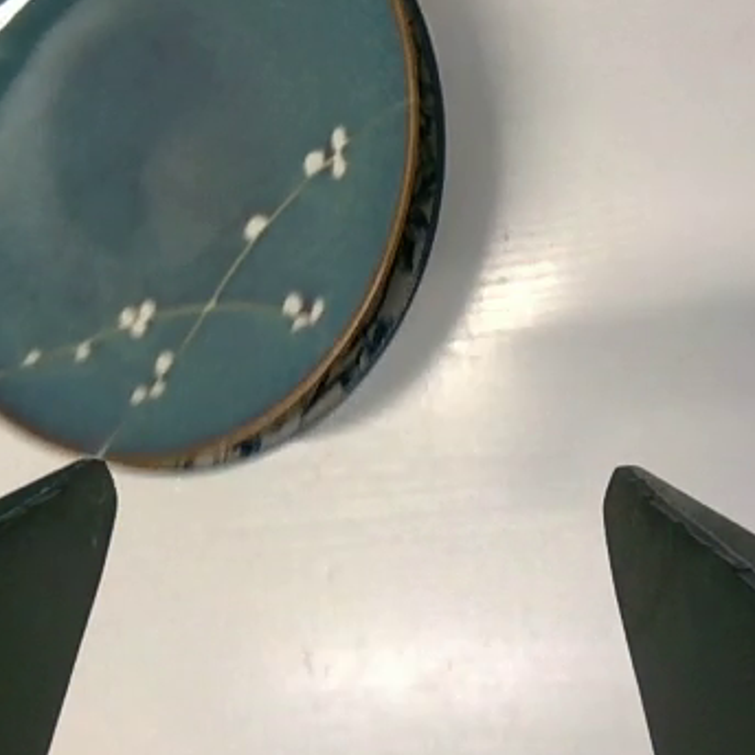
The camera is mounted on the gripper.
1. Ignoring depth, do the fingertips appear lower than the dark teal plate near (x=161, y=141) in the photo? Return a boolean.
True
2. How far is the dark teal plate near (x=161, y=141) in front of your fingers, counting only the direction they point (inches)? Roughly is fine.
7 inches
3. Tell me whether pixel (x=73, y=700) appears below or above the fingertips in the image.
Below
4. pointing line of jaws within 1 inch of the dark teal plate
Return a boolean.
False
